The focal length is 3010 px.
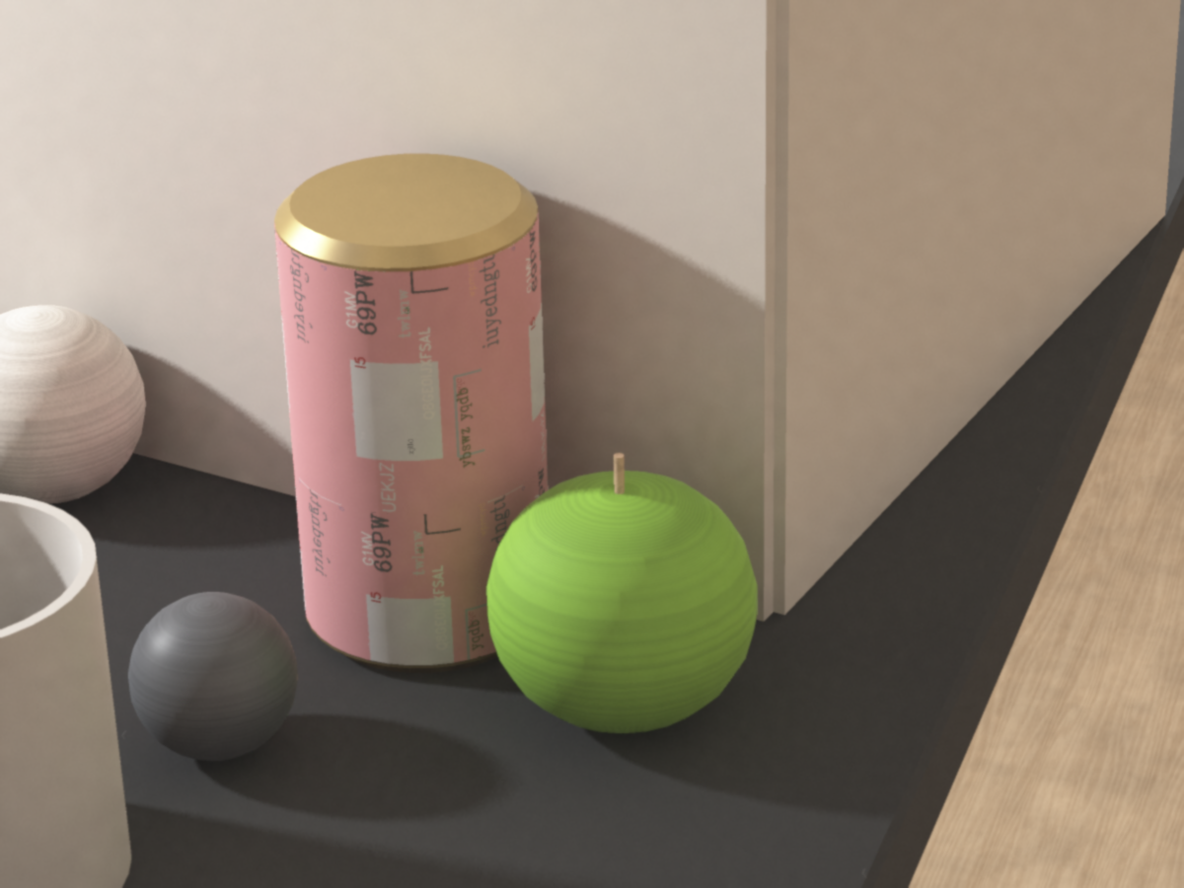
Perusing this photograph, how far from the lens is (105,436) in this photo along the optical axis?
0.846 metres

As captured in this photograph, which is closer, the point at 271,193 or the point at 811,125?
the point at 811,125

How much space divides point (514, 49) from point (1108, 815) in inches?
52.57

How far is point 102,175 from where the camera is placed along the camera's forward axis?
2.799ft

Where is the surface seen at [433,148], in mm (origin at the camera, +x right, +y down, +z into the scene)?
(-42, -78, 790)

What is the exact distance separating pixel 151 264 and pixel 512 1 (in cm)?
15.8

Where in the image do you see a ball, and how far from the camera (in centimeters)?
[212,676], 72.6 centimeters

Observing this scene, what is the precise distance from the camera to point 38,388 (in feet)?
2.740

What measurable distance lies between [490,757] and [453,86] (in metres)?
0.173

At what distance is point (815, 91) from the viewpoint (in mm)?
749

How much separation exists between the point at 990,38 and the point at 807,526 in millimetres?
152

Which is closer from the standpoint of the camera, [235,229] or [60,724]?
[60,724]

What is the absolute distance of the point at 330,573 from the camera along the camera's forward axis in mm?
777

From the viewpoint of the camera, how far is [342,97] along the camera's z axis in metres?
0.798

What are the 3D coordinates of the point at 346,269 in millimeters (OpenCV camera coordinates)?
(-59, -42, 729)

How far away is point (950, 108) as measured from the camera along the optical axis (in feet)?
2.730

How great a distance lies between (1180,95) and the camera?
112.7 cm
